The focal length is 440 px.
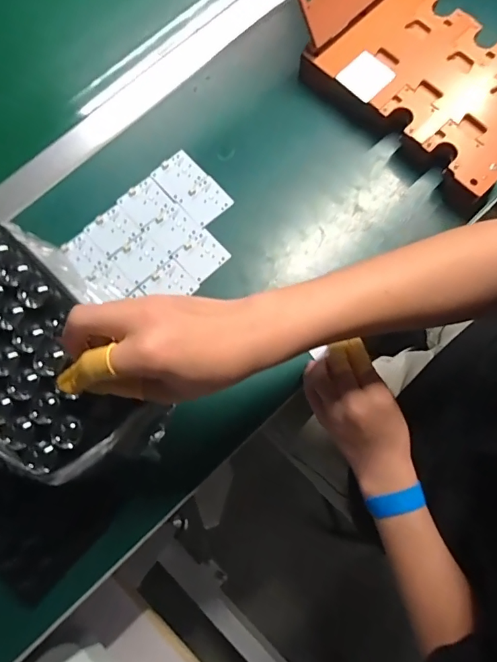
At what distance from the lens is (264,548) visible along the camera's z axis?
1026 mm

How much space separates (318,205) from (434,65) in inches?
7.68

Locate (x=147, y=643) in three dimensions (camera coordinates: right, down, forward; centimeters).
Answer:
(-15.8, 48.8, 69.0)

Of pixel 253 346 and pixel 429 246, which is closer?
pixel 253 346

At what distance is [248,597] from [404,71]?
1.004 metres

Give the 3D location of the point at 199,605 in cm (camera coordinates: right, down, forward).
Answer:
(-9.9, 55.8, 89.6)

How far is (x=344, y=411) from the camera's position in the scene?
1.300 feet

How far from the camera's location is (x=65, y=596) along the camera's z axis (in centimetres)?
39.7

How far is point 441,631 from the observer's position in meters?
0.357

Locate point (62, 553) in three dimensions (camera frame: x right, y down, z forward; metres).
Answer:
(-0.174, 0.209, 0.413)

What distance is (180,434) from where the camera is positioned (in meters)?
0.431

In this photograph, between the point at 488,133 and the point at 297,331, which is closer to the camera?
the point at 297,331

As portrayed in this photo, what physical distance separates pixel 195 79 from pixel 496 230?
1.253 ft

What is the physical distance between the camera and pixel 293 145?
1.652ft

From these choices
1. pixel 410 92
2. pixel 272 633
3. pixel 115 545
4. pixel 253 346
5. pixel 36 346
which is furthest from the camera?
pixel 272 633

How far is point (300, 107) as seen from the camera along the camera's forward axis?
1.681ft

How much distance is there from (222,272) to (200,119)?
185mm

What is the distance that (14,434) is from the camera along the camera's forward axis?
0.299 metres

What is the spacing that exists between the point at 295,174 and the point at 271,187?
3.2 centimetres

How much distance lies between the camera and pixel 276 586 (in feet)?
3.266

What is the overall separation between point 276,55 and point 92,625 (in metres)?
0.722

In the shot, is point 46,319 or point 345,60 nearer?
point 46,319

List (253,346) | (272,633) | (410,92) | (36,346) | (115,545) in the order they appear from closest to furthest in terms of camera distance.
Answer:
(253,346) < (36,346) < (115,545) < (410,92) < (272,633)
